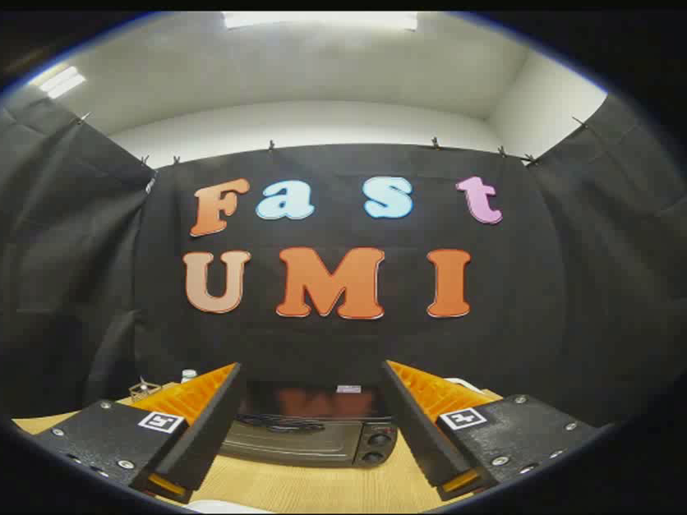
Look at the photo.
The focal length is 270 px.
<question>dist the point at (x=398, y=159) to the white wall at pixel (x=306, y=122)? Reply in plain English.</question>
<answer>It comes to 1139 mm.</answer>
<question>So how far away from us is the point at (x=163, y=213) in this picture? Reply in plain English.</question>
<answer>Depth: 959 mm.</answer>
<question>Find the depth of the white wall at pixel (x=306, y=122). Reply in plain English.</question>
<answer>Depth: 1733 mm.</answer>
